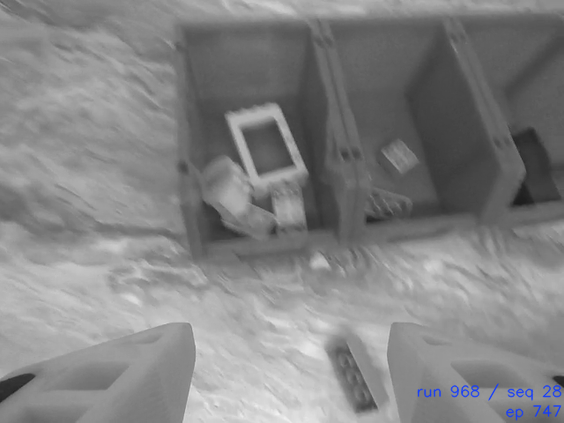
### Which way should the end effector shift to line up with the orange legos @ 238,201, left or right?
left

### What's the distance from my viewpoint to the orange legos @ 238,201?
35.4 cm

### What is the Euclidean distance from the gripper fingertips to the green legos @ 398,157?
36.6 cm

